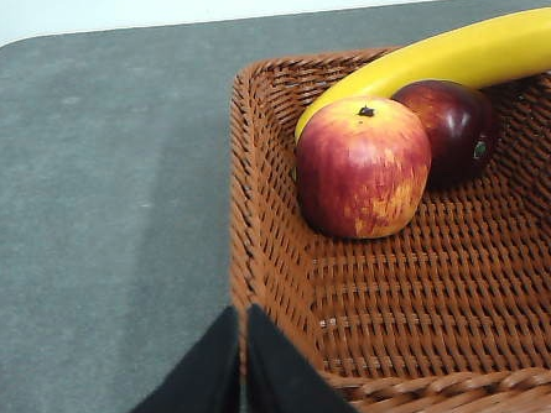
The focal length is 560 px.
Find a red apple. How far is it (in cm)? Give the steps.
Location: (362, 152)
Endpoints: (363, 98), (363, 238)
Span in the image = 238 − 98 = 140 px
Actual span ≈ 7.3 cm
Distance from the camera = focal length × actual span ÷ span in the image = 560 × 7.3 ÷ 140 = 29.2 cm
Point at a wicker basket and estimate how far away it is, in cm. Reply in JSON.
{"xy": [477, 322], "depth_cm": 25.8}
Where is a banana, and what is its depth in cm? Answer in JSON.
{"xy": [526, 43], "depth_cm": 32.8}
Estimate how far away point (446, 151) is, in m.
0.32
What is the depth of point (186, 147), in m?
0.43
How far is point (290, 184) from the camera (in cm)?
33.7
